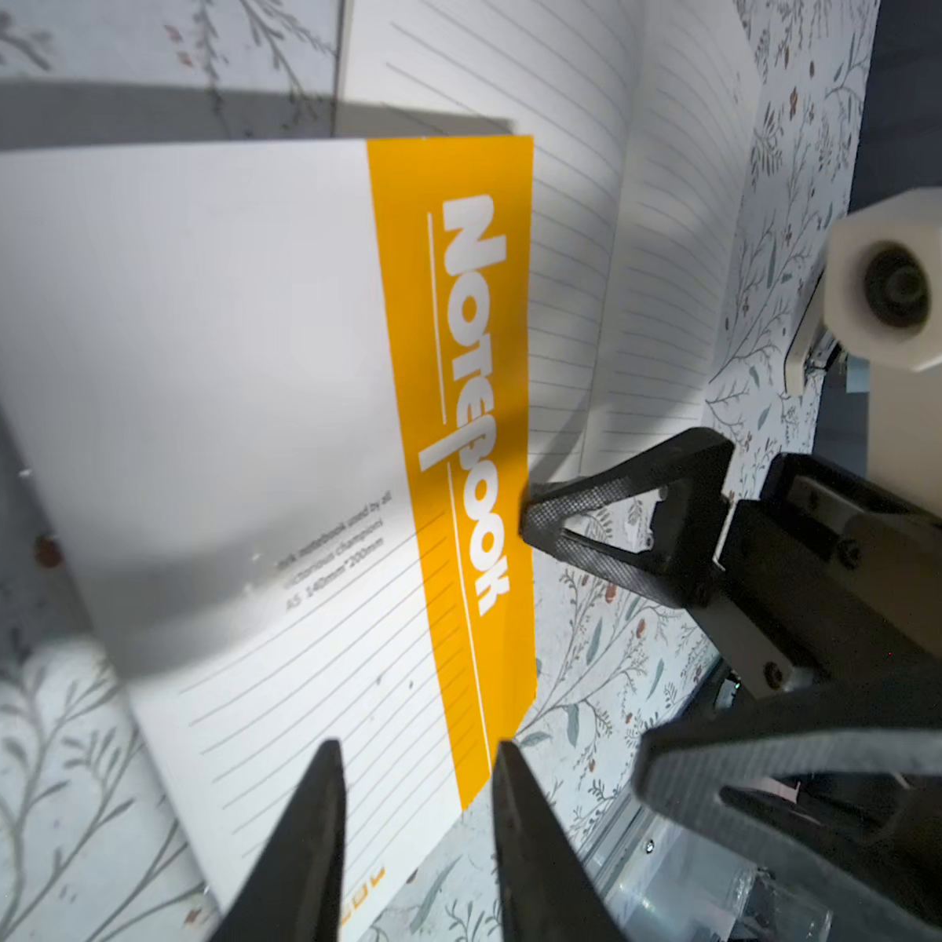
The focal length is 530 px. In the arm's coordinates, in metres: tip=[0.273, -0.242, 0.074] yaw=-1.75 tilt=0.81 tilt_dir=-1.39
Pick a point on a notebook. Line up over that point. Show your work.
Notebook: pixel (629, 83)
Going straight down, the gripper lands at: (273, 655)
Gap right in the picture ≈ 0.149 m
Gap up in the picture ≈ 0.158 m
Picture right, in the arm's axes = (cos(yaw), sin(yaw)) = (cos(-1.75), sin(-1.75)) = (-0.178, -0.984)
Picture up, in the arm's axes = (-sin(yaw), cos(yaw)) = (0.984, -0.178)
Move = gap right * picture right + gap up * picture up = 0.149 * (-0.178, -0.984) + 0.158 * (0.984, -0.178) = (0.129, -0.175) m
Goal = tip + move = (0.273, -0.242) + (0.129, -0.175) = (0.402, -0.417) m
Distance to move = sqrt(0.129^2 + (-0.175)^2) = 0.217 m
Lined up before the move (within 0.02 m)? 0.217 >= 0.02, so no
